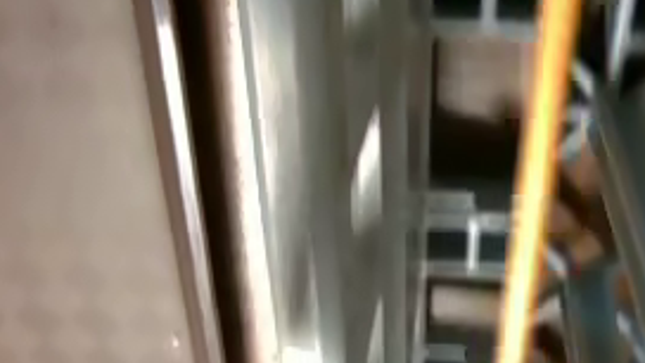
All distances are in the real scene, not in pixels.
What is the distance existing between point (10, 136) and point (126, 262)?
0.046 meters

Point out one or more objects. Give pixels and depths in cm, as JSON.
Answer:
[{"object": "chopstick", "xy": [539, 181], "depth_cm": 17.7}]

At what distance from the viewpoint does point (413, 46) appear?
14.9 centimetres

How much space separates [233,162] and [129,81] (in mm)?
32

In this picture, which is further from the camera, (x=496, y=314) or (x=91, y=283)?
(x=91, y=283)

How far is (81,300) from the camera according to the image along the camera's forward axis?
0.814 ft

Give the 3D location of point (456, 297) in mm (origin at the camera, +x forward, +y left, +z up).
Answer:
(219, -39, -34)

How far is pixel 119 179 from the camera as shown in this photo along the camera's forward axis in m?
0.221

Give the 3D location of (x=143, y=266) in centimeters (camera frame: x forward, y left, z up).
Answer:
(23.7, 5.1, -2.5)

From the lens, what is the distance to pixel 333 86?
0.295ft

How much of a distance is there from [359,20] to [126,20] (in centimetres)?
10.4

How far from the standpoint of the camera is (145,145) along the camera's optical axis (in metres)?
0.213

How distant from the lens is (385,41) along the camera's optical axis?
0.392 ft

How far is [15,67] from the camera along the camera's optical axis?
0.680 feet

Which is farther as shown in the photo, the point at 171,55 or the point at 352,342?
the point at 171,55

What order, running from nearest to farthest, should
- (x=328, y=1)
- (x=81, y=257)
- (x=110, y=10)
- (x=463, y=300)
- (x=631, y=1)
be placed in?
(x=328, y=1) → (x=631, y=1) → (x=110, y=10) → (x=463, y=300) → (x=81, y=257)

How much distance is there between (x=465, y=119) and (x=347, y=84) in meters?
0.099

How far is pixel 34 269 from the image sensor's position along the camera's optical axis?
24.4cm
